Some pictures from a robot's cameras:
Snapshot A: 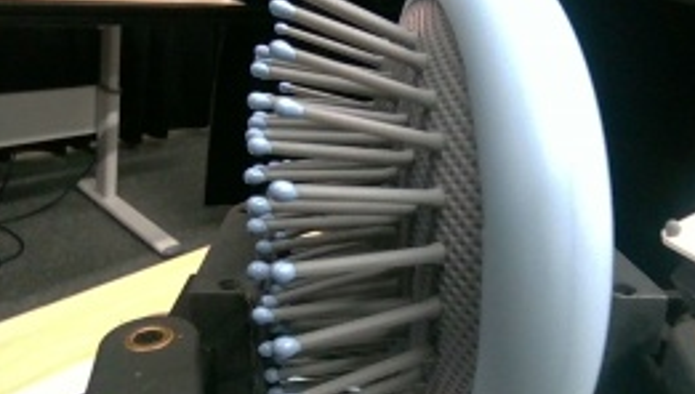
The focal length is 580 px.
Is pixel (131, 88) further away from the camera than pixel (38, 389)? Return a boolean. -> true
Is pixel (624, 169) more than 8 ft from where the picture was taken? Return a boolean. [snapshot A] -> false
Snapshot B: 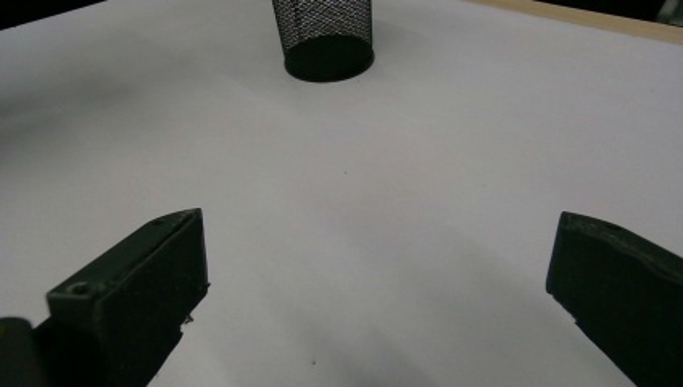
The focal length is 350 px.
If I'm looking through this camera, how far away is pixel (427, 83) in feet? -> 0.9
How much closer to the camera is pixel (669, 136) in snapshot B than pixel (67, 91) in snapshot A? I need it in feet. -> 4.7
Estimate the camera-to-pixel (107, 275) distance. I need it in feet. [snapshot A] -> 5.1
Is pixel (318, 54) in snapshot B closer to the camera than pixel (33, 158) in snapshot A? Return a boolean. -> true
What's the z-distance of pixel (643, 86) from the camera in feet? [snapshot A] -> 3.7
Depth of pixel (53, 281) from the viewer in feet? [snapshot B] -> 0.6
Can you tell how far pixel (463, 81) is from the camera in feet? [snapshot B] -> 0.9
